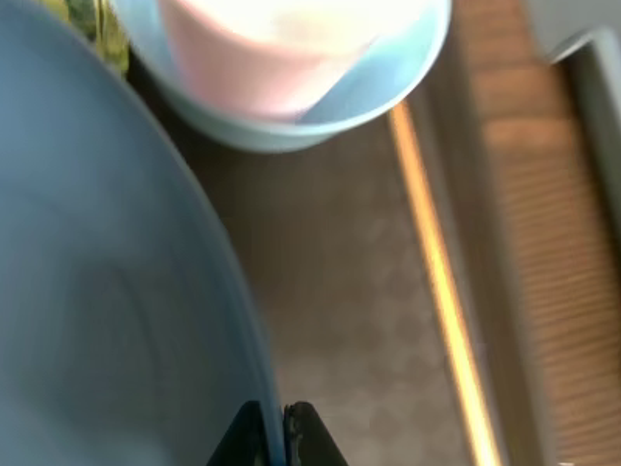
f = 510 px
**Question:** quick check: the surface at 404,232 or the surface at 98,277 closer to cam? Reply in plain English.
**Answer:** Checking the surface at 404,232 against the surface at 98,277, the one with less depth is the surface at 98,277.

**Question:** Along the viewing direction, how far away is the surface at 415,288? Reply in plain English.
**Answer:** Looking through the camera, the surface at 415,288 is about 21.1 centimetres away.

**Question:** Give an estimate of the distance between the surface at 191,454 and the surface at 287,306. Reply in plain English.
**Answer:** A straight line from the surface at 191,454 to the surface at 287,306 would be 8.5 centimetres long.

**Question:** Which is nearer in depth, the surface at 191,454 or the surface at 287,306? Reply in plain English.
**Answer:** Weighing the surface at 191,454 against the surface at 287,306 for camera distance, the nearer is the surface at 191,454.

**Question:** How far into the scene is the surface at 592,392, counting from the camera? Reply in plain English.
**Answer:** Measured from the camera, the surface at 592,392 is 22.6 centimetres away.

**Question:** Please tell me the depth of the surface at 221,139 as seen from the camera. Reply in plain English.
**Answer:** The surface at 221,139 appears at a camera distance of 19.5 centimetres.

